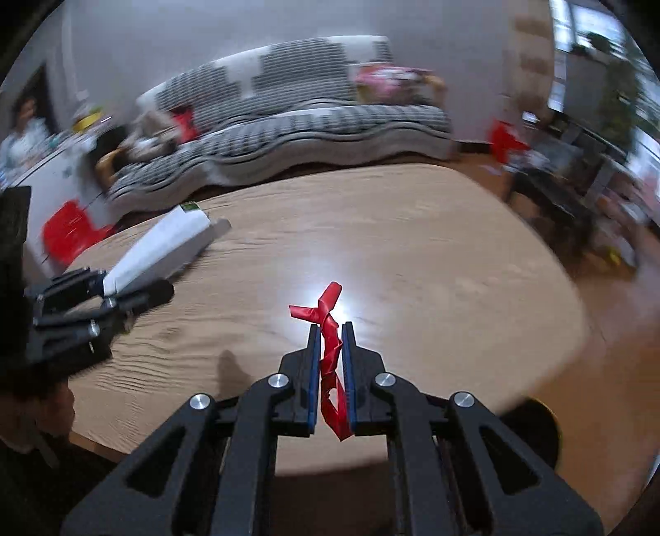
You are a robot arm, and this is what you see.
(1) Figure out whether the spot at 262,191 or the spot at 224,95 is nearer the camera. Return JSON.
Solution: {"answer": "spot at 262,191"}
(2) For this image, determine the depth of the spot at 169,86. Use millimeters. Return JSON.
Solution: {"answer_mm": 968}
(3) What's the depth of the spot at 153,120 in this frame in millimeters? Return JSON.
Solution: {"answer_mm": 912}
